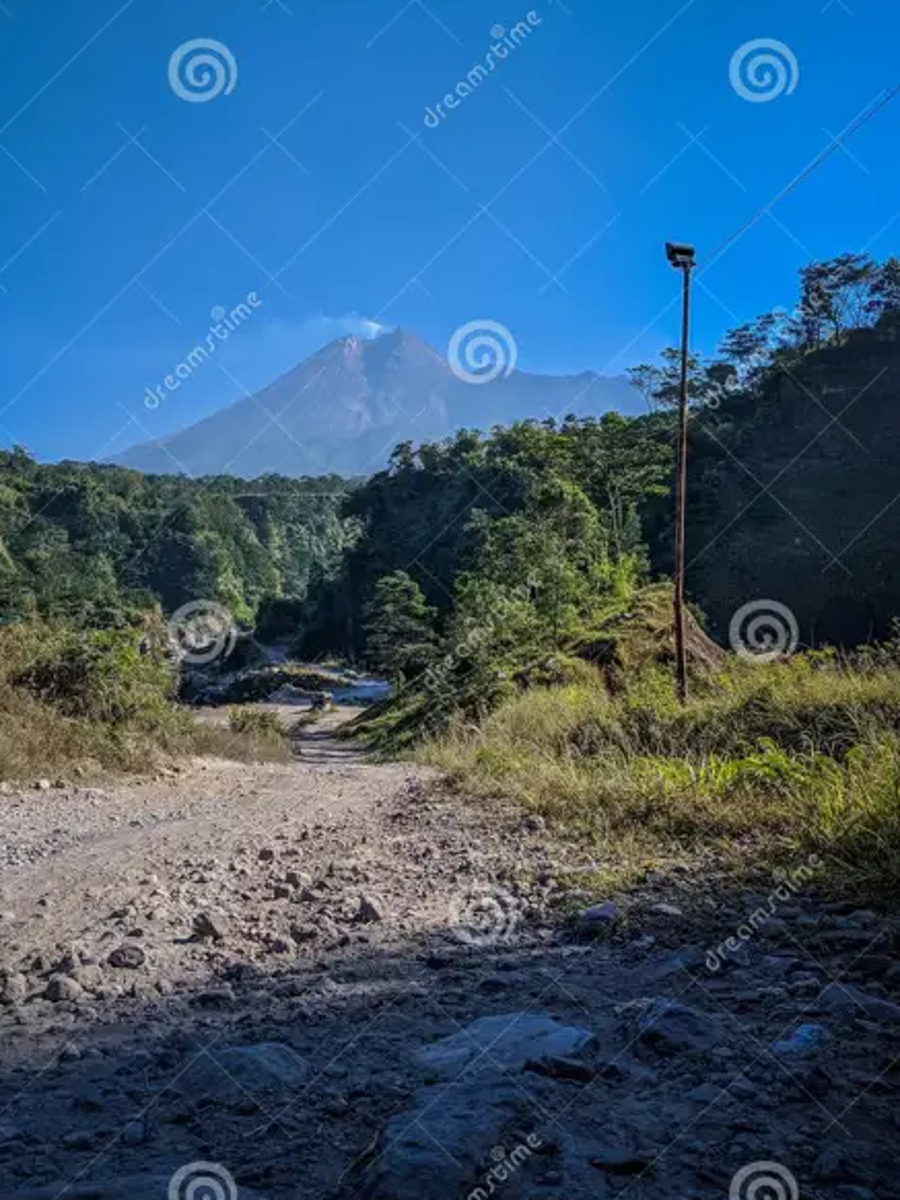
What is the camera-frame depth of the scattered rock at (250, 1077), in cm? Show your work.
Edges: (175, 1085), (309, 1069)
Actual span across the view ≈ 35.7 cm
Span in the image = √((309 − 175)² + (1085 − 1069)²) = 135 px
Focal length ≈ 860 px
Depth = focal length × actual span ÷ span in the image = 860 × 35.7 ÷ 135 = 227.4 cm
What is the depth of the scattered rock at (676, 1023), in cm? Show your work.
Edges: (620, 1004), (722, 1045)
Actual span across the view ≈ 32.2 cm
Span in the image = √((722 − 620)² + (1045 − 1004)²) = 110 px
Depth = focal length × actual span ÷ span in the image = 860 × 32.2 ÷ 110 = 251.7 cm
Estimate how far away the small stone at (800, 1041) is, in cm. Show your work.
Edges: (778, 1055), (822, 1026)
Actual span across the view ≈ 14.6 cm
Span in the image = √((822 − 778)² + (1055 − 1026)²) = 53 px
Depth = focal length × actual span ÷ span in the image = 860 × 14.6 ÷ 53 = 236.9 cm
